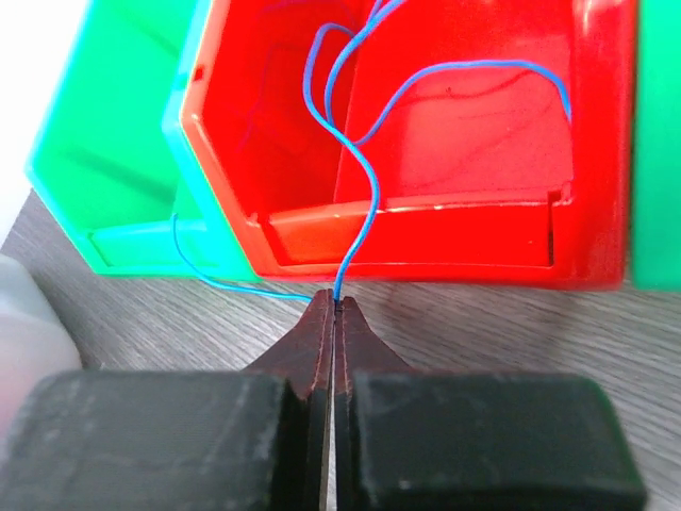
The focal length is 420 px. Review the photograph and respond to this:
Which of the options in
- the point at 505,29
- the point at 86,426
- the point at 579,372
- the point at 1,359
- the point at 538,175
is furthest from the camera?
the point at 1,359

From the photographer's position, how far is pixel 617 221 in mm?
93

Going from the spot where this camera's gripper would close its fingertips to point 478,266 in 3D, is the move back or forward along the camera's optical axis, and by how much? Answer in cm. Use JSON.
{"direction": "back", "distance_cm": 3.5}

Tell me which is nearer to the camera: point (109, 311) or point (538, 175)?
point (538, 175)

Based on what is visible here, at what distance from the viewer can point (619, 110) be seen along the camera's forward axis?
0.084m

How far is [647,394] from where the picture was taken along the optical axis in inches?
4.43

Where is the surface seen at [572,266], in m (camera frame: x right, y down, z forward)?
(0.057, 0.003, 0.102)

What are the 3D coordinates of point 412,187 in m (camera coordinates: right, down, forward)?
(0.028, -0.027, 0.169)

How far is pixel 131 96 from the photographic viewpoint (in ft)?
0.775

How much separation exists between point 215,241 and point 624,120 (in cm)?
13.2

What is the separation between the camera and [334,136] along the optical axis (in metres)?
0.188

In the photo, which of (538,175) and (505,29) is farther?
(505,29)

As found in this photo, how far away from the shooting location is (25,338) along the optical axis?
226 millimetres

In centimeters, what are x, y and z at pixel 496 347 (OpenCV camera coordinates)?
(5.1, 3.0, 13.6)

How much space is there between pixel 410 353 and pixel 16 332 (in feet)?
0.708

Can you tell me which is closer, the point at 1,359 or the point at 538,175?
the point at 538,175

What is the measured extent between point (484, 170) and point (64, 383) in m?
0.148

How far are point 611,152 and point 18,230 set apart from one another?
459 mm

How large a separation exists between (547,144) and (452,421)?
0.138m

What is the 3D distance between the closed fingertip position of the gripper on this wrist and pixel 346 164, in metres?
0.071

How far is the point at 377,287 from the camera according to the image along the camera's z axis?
167mm

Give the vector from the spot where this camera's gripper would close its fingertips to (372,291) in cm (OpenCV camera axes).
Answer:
(1.5, -0.3, 1.8)

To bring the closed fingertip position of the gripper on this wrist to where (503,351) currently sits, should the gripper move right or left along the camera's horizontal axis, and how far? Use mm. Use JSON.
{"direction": "right", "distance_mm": 55}

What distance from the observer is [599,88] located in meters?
0.084

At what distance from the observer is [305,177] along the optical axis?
168 millimetres

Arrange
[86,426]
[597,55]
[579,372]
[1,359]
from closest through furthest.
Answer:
[86,426] → [597,55] → [579,372] → [1,359]

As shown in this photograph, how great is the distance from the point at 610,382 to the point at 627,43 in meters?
0.089
